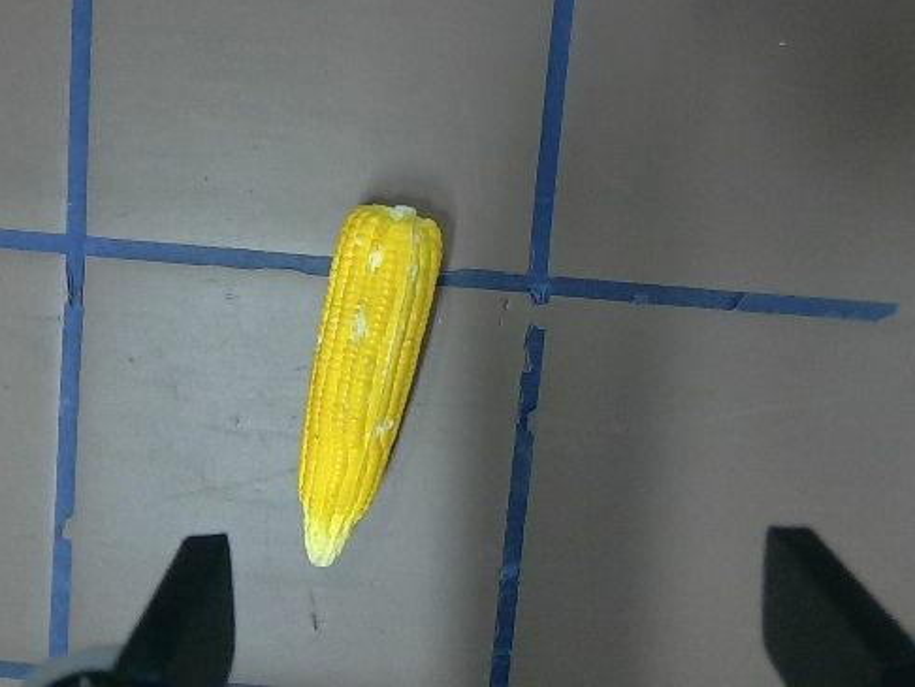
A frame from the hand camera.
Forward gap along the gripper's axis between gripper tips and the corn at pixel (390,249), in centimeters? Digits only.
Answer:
24.6
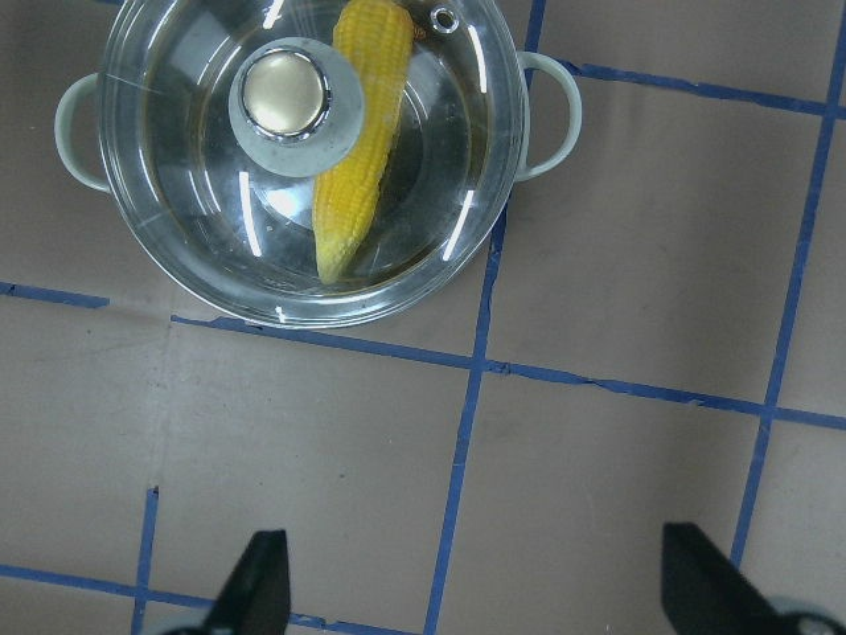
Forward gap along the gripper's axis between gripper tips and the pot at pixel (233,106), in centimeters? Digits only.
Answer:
16.3
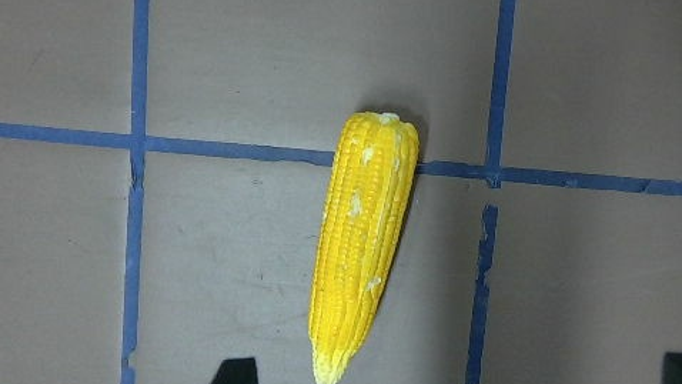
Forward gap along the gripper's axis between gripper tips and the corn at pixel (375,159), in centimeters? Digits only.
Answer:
23.9
